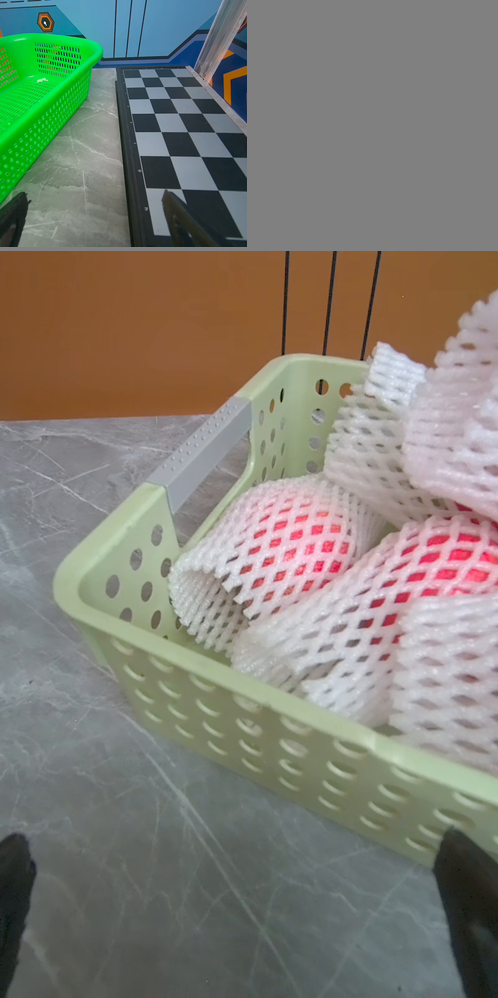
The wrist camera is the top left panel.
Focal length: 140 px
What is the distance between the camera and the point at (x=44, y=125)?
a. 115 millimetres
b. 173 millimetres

b

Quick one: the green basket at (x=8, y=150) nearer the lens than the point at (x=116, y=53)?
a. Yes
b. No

a

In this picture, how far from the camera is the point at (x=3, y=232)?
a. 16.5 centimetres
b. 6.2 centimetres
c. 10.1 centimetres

b

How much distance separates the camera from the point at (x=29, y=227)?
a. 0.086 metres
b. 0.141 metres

b

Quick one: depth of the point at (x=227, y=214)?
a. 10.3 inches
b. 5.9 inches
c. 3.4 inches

b

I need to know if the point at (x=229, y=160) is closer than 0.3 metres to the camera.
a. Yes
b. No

a

